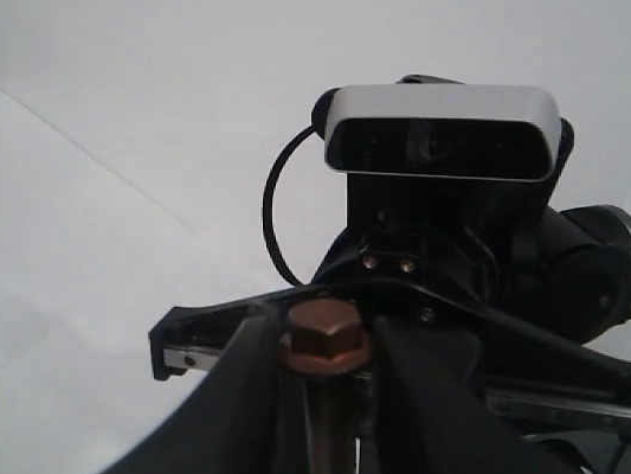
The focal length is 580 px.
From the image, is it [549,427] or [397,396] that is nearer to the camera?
[397,396]

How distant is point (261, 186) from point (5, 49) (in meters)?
0.36

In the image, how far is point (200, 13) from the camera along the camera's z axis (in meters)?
0.67

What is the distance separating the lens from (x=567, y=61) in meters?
0.64

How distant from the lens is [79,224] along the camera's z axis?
23.76 inches

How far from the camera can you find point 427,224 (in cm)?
22.0

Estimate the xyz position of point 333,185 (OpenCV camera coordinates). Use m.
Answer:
(0.022, -0.063, 0.707)

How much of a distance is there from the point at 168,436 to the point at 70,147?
2.398 feet

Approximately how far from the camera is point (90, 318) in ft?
1.62

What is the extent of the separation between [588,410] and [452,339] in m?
0.05

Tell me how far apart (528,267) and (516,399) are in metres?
0.11

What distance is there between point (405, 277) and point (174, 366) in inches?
3.75

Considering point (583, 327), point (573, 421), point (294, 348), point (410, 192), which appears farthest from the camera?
point (583, 327)

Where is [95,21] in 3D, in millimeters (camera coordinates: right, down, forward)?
(-262, -256, 687)

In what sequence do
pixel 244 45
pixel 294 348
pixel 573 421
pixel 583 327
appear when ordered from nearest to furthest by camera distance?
pixel 294 348 < pixel 573 421 < pixel 583 327 < pixel 244 45

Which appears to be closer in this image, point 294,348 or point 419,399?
point 419,399

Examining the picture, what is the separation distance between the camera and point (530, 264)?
0.29m

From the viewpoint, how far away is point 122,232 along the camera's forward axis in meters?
0.64

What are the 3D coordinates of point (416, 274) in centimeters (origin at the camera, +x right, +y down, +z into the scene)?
(3.4, 1.2, 19.7)

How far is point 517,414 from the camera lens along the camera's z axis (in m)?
0.19

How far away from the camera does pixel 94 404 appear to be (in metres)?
0.42

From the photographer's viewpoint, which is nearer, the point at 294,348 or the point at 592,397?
the point at 294,348

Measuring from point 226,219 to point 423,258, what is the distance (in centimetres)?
55.9
